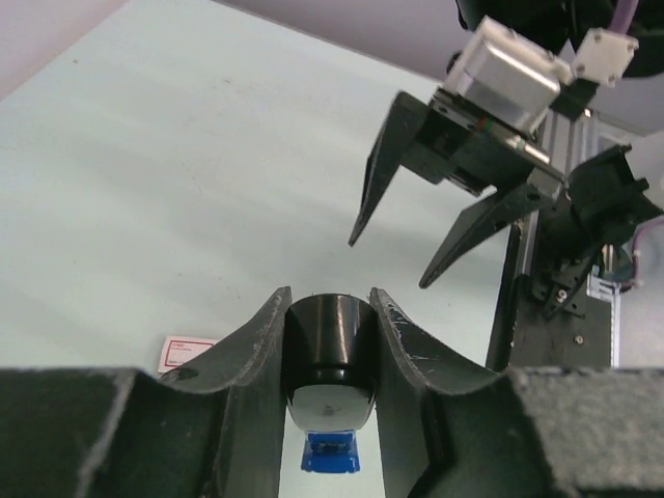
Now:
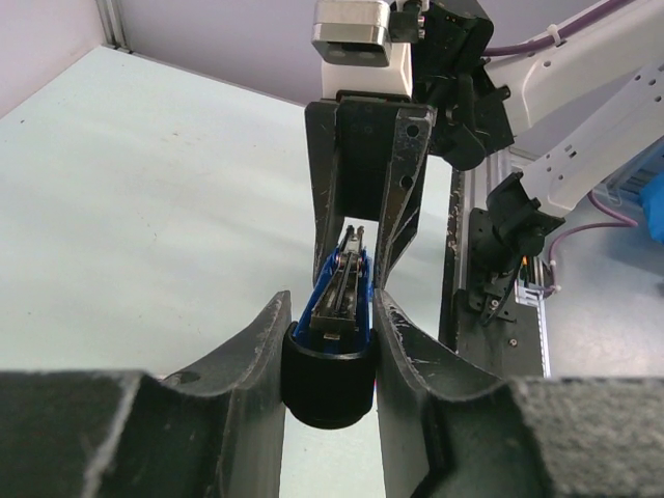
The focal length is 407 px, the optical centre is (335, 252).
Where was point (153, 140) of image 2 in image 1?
[203, 87]
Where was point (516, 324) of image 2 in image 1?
[584, 319]
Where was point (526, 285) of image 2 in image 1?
[601, 276]
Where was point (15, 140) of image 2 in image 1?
[68, 81]
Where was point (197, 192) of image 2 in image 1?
[245, 146]
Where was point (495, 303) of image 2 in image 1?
[563, 294]
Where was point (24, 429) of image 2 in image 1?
on the gripper
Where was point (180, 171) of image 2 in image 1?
[228, 122]
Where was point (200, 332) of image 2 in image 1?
[238, 296]
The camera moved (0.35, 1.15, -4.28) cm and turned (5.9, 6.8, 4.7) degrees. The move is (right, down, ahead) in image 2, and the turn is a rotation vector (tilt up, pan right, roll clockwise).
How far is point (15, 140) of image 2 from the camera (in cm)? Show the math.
In image 1: (68, 81)
Lens distortion: small
With the camera's turn undone = (68, 81) rotated by (-5.9, -6.8, -4.7) degrees = (-8, 141)
Parallax in x = -8 - 15 = -23 px
Pixels from centre = -8 - 335 = -343 px
Depth = (focal length × move right - pixels from centre × move ahead) / parallax = (407 × 0.35 - (-343) × (-4.28)) / (-23) = (142.45 - 1468.04) / (-23) = -1325.59 / (-23) = 57.6 cm
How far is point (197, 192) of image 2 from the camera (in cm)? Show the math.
In image 1: (245, 146)
Lens distortion: small
With the camera's turn undone = (245, 146) rotated by (-5.9, -6.8, -4.7) degrees = (188, 197)
Parallax in x = 188 - 197 = -9 px, too small to triangulate
Depth by eye ≈ 59.6 cm
